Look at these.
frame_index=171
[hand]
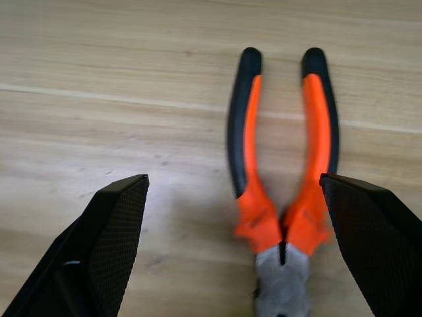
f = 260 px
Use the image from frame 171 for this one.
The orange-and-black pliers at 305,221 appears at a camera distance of thirteen centimetres.
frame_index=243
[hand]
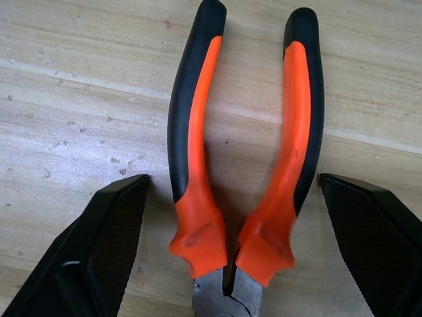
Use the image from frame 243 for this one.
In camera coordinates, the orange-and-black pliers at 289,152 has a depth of nine centimetres.
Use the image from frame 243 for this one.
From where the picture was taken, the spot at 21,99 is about eleven centimetres away.
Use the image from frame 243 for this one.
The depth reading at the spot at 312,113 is nine centimetres.
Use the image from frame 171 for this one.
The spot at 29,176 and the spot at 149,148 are seven centimetres apart.
